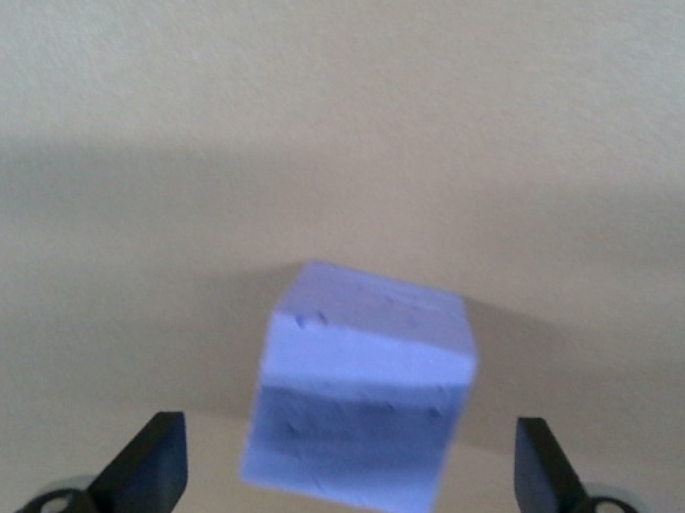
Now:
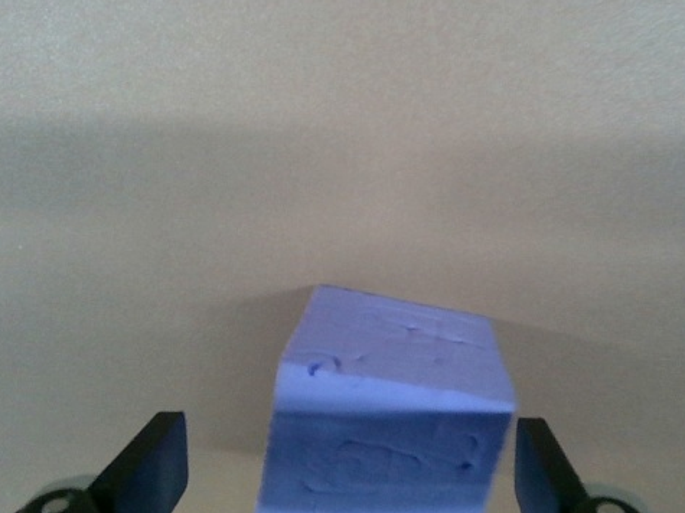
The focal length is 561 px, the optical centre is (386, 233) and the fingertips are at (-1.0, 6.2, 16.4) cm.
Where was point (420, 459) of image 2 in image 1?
[392, 406]
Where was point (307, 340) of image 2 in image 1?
[297, 299]
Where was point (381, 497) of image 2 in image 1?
[357, 441]
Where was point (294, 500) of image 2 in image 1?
[280, 441]
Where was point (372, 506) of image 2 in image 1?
[349, 449]
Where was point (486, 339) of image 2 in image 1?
[457, 310]
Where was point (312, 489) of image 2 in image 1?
[295, 430]
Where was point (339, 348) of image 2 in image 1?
[325, 306]
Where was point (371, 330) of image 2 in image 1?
[355, 296]
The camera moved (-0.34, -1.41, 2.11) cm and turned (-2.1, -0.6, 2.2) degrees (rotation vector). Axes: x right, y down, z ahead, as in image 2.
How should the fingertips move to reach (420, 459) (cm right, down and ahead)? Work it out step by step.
In image 1: (392, 406)
Lens distortion: small
Corrected for the turn = (392, 406) rotated by (2.1, 0.6, -2.2) degrees = (404, 383)
Disparity in y = 383 - 459 = -76 px
Pixels from centre = 383 - 233 = 150 px
Depth = (focal length * move down - pixels from centre * move ahead) / disparity = (561 * (-1.41) - 150 * 2.11) / (-76) = (-791.01 - 316.5) / (-76) = -1107.51 / (-76) = 14.6 cm
Right of the camera = (x - centre x) * depth / focal length = (420 - 386) * 14.6 / 561 = 0.9 cm
Down from the camera = (y - centre y) * depth / focal length = (459 - 233) * 14.6 / 561 = 5.9 cm
Offset = (right, down, depth) - fingertips = (0.9, 5.9, 14.6) - (-1.0, 6.2, 16.4) = (1.9, -0.3, -1.8) cm
Would the fingertips close on that exact spot? yes
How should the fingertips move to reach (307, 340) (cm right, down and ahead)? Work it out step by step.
In image 1: (297, 299)
Lens distortion: small
Corrected for the turn = (297, 299) rotated by (2.1, 0.6, -2.2) degrees = (306, 281)
Disparity in y = 281 - 340 = -59 px
Pixels from centre = 281 - 233 = 48 px
Depth = (focal length * move down - pixels from centre * move ahead) / disparity = (561 * (-1.41) - 48 * 2.11) / (-59) = (-791.01 - 101.28) / (-59) = -892.29 / (-59) = 15.1 cm
Right of the camera = (x - centre x) * depth / focal length = (307 - 386) * 15.1 / 561 = -2.1 cm
Down from the camera = (y - centre y) * depth / focal length = (340 - 233) * 15.1 / 561 = 2.9 cm
Offset = (right, down, depth) - fingertips = (-2.1, 2.9, 15.1) - (-1.0, 6.2, 16.4) = (-1.1, -3.3, -1.3) cm
Would the fingertips close on that exact spot? no
